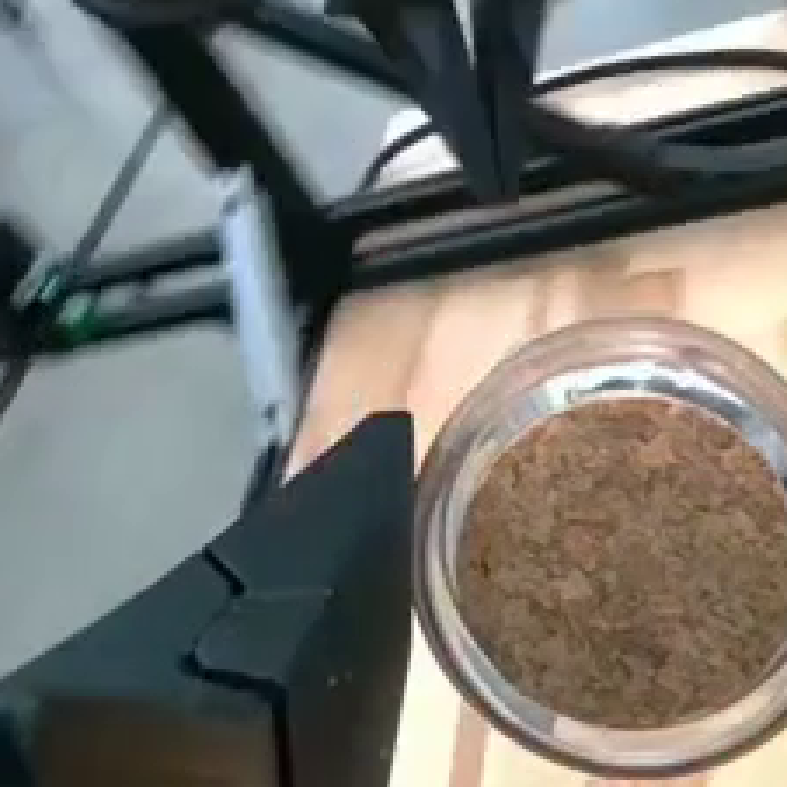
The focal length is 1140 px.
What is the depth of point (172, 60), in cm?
58.7
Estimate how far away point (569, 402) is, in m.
0.093
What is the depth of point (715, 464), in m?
0.092
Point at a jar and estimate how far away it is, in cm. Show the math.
Location: (639, 356)
Edges: (635, 322), (635, 774)
Size in pixels = 774 − 322 = 452 px
Actual size ≈ 3.8 cm
Distance from the camera = focal length × actual size / size in pixels = 1140 × 3.8 / 452 = 9.6 cm
